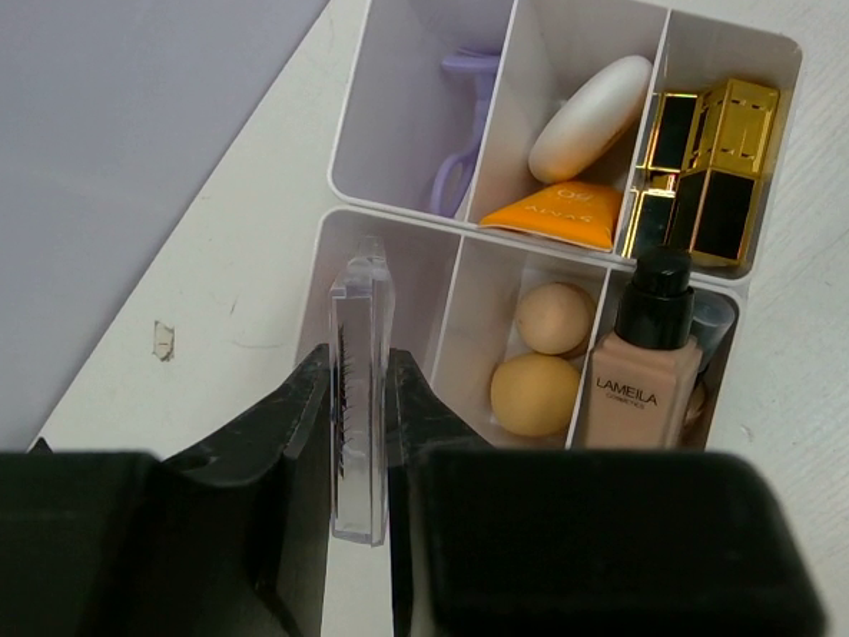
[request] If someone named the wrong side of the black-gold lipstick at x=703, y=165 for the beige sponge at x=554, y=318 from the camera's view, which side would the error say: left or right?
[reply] right
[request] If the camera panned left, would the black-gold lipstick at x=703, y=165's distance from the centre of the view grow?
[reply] yes
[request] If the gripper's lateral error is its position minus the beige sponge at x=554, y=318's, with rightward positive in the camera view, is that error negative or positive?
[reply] negative
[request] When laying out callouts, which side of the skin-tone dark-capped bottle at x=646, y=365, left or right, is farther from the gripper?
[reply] right
